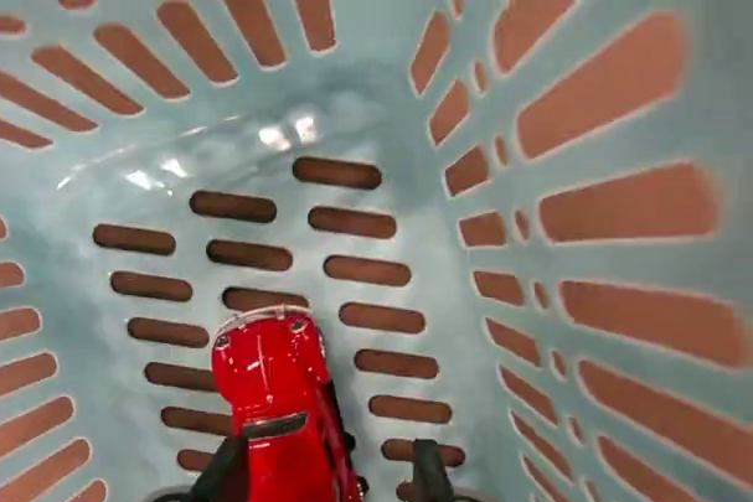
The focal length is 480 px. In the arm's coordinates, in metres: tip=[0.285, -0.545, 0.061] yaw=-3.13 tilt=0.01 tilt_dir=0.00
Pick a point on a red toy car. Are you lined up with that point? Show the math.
Red toy car: at (284, 435)
Where the gripper would land: (340, 418)
Error right in the picture ~ -0.019 m
Error up in the picture ~ -0.002 m
Picture right, in the arm's axes = (cos(yaw), sin(yaw)) = (cos(-3.13), sin(-3.13)) = (-1.000, -0.012)
Picture up, in the arm's axes = (-sin(yaw), cos(yaw)) = (0.012, -1.000)
Move = error right * picture right + error up * picture up = -0.019 * (-1.000, -0.012) + (-0.002) * (0.012, -1.000) = (0.019, 0.002) m
New position = tip + move = (0.285, -0.545) + (0.019, 0.002) = (0.304, -0.543) m
Length of the move = sqrt(0.019**2 + 0.002**2) = 0.019 m
Lined up (within 0.02 m)? 0.019 < 0.02, so yes
